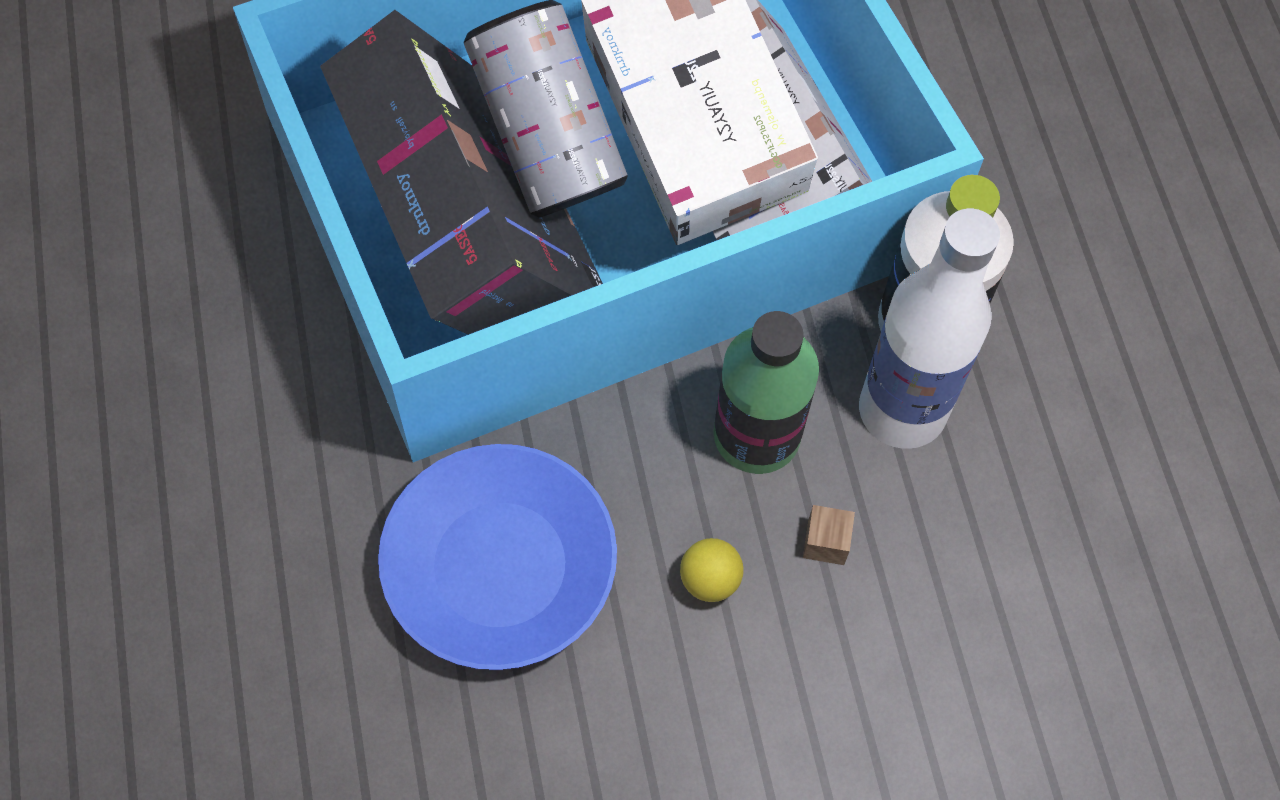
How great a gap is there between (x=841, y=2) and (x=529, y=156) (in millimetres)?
271

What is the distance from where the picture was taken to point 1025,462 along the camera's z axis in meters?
1.100

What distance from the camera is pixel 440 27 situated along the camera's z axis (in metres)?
1.184

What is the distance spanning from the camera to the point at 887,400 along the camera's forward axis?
1.053 metres

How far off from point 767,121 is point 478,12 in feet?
0.908

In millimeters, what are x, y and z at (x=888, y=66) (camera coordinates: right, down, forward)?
(166, -223, 1111)

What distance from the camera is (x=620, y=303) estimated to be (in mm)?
1017

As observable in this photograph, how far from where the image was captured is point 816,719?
102.5cm

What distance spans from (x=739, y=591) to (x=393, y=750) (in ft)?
0.778

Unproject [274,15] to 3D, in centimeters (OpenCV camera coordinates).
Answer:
(-24.2, -25.5, 110.0)

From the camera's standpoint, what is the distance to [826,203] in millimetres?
1040

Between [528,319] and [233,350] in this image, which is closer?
[528,319]

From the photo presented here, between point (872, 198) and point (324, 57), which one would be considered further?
point (324, 57)

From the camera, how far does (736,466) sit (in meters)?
1.092

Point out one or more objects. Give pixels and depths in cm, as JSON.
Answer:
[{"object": "box", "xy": [450, 181], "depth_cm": 100.3}, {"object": "block", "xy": [828, 535], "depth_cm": 104.7}]

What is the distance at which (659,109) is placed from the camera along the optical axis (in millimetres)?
1022

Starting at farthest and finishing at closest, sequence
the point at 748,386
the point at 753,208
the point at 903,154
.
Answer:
the point at 903,154, the point at 753,208, the point at 748,386

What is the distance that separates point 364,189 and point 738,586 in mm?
393
